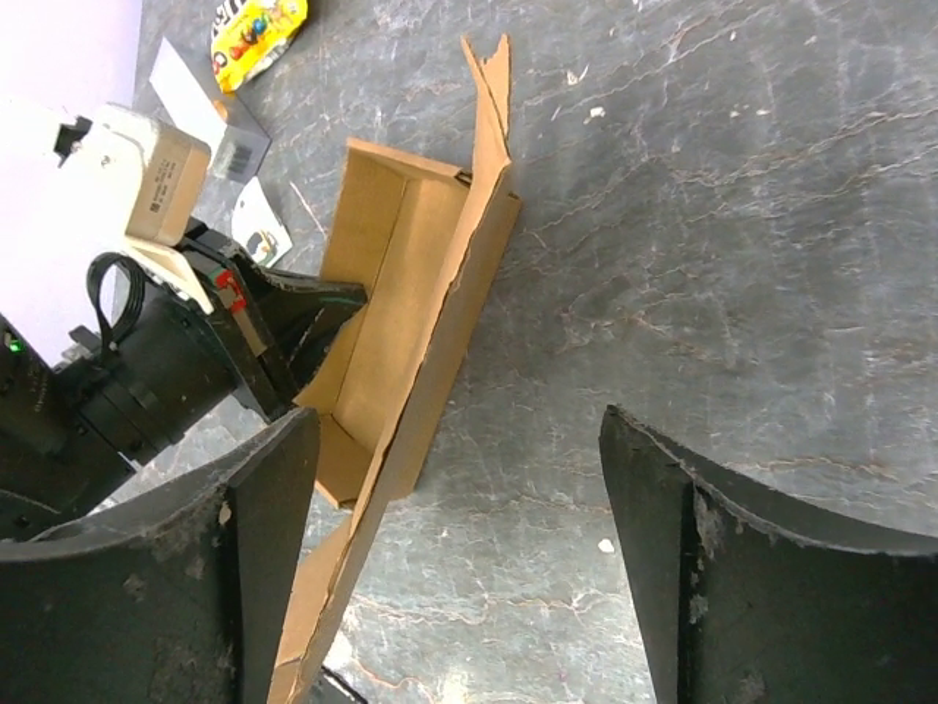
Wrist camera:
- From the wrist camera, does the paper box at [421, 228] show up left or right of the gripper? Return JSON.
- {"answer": "left"}
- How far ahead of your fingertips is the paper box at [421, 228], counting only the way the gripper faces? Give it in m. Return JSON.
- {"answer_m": 0.193}
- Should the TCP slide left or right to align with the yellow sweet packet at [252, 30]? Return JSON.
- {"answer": "left"}
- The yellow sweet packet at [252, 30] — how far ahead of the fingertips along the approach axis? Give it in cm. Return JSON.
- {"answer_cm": 38.8}
